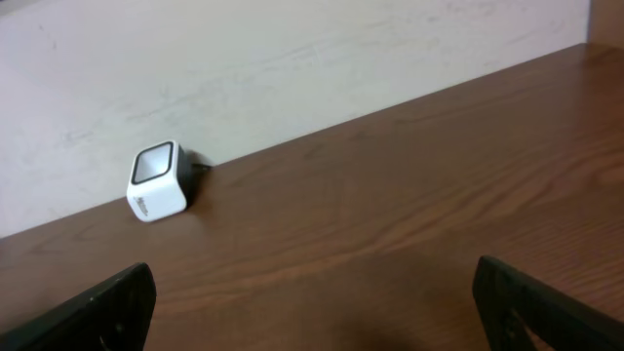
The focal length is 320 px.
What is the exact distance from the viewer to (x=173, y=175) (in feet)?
1.58

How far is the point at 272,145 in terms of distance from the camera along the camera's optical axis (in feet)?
1.96

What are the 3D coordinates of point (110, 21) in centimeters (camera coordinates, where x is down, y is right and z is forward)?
(-23.4, -30.6, 48.2)

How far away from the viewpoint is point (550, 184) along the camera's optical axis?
0.31 meters

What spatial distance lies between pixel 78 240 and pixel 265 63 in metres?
0.44

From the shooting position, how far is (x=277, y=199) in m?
0.45

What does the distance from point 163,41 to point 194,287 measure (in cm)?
38.2

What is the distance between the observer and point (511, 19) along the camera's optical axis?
51.5 cm

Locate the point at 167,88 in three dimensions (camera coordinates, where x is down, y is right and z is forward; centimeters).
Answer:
(-14.6, -24.1, 53.5)

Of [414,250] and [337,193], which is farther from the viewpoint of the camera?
[337,193]

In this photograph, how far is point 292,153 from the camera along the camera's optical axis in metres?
0.55

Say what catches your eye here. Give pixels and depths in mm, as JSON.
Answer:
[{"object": "small white scanner", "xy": [156, 182], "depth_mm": 481}]

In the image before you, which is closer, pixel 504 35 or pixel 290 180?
pixel 290 180

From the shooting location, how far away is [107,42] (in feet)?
1.62

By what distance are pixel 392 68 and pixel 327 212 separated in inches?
11.80

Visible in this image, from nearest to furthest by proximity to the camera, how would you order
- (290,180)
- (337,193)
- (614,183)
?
1. (614,183)
2. (337,193)
3. (290,180)

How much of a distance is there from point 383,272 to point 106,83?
529 mm

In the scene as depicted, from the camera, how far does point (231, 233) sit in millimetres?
415
